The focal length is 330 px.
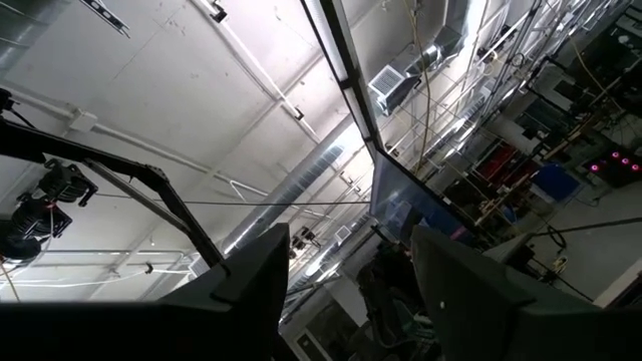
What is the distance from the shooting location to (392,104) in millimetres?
3829

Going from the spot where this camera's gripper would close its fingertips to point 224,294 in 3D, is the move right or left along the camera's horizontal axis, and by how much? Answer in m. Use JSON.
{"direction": "left", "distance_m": 0.029}

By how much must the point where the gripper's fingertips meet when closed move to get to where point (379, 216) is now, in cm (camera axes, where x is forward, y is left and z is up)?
(150.8, -27.9, -14.6)

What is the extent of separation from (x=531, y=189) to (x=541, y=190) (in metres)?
0.13

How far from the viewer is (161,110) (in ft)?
8.17

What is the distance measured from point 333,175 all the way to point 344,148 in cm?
95.5

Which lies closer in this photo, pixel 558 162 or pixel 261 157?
pixel 261 157

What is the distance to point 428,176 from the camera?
17.782ft

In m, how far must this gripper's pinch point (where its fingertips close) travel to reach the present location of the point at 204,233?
0.86

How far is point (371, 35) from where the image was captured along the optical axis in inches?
133.65

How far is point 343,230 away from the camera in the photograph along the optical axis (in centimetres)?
548.8

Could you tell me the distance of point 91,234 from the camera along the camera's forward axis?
9.282 ft

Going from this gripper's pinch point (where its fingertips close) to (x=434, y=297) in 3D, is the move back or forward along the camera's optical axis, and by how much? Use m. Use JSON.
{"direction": "back", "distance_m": 0.020}

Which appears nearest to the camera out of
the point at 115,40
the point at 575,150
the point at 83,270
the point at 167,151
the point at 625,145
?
the point at 115,40

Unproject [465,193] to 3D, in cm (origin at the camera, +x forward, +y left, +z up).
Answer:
(521.7, -232.3, -16.4)

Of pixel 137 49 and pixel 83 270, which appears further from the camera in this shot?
pixel 83 270

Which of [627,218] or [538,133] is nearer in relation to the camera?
[627,218]

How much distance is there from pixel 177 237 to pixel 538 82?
222.37 inches

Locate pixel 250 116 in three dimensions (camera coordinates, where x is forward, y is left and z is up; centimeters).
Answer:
(322.3, 70.3, 65.4)

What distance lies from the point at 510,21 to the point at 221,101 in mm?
4456

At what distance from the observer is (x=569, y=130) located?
15.648 feet

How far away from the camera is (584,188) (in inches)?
185.82

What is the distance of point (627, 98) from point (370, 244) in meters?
3.71

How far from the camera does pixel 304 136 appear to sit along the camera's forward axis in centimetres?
414.6

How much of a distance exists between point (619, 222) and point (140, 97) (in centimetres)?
460.7

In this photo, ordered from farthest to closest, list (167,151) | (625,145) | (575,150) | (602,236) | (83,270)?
(575,150), (625,145), (602,236), (83,270), (167,151)

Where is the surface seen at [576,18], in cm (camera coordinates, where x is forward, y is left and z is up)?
(464.9, -367.2, 236.8)
